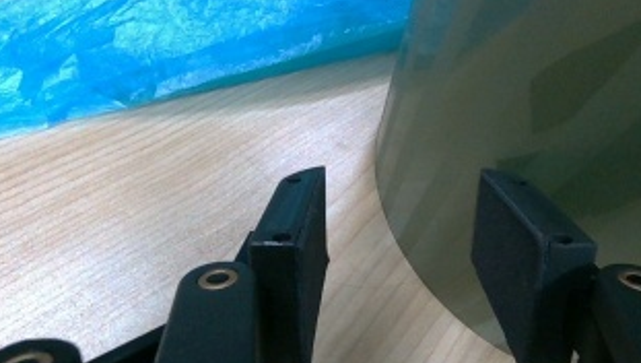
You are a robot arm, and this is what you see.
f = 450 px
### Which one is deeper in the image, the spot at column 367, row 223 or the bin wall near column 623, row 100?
the spot at column 367, row 223

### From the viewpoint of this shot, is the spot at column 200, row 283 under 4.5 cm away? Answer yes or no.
no

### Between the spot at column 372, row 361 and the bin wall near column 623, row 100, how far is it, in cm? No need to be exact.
around 11 cm

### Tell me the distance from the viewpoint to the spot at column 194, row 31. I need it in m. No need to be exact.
around 0.21 m

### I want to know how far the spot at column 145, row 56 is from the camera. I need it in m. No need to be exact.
around 0.20 m

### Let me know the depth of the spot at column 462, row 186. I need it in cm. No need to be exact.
around 11 cm

